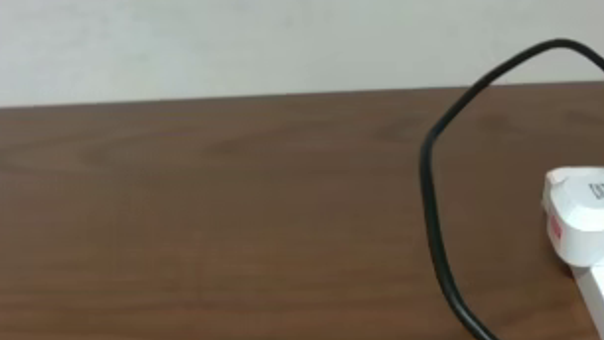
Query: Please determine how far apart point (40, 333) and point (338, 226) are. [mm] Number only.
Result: 183
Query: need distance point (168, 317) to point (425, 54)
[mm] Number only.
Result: 352
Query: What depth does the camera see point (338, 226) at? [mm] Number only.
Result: 429
